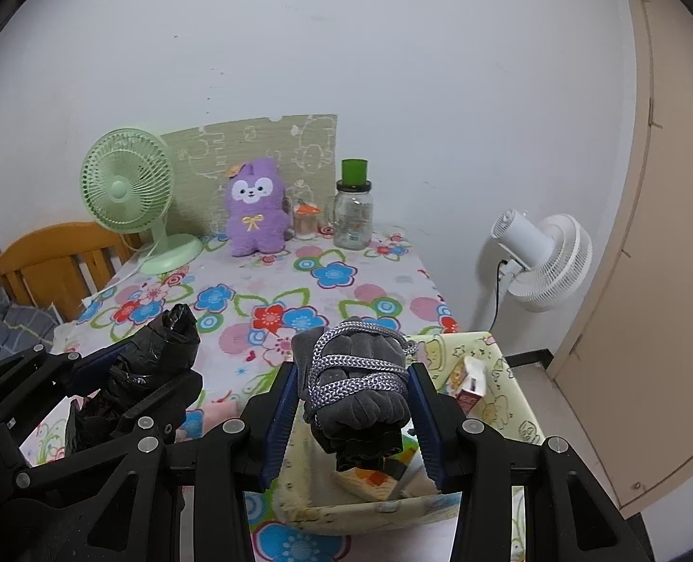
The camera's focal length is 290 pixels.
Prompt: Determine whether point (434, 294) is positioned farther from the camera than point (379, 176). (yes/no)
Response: No

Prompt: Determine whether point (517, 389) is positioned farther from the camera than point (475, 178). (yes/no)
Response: No

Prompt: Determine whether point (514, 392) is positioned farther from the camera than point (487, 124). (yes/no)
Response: No

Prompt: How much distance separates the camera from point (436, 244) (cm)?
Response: 80.8 centimeters

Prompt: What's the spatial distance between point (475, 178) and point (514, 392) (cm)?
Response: 65.9 centimeters

